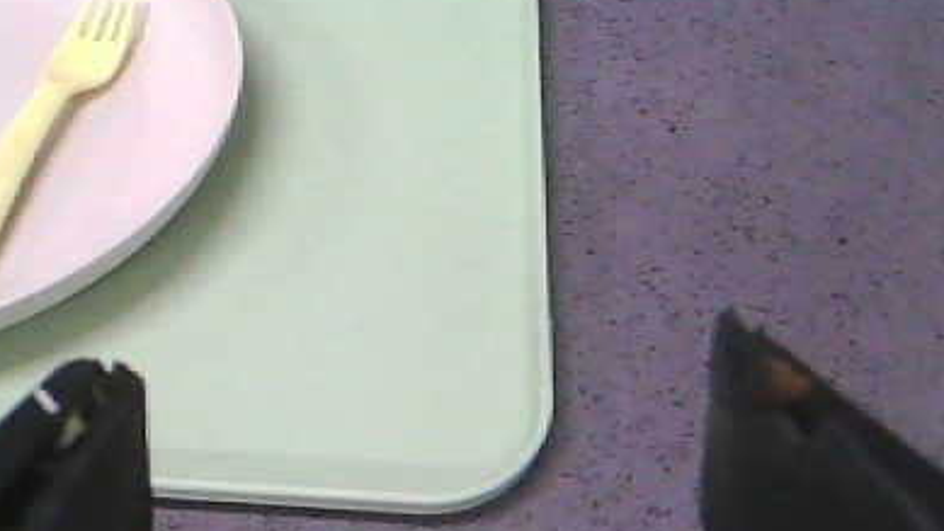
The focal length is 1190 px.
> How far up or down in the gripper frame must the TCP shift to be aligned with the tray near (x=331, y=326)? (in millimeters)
down: 116
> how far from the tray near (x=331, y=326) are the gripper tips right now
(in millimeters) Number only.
246
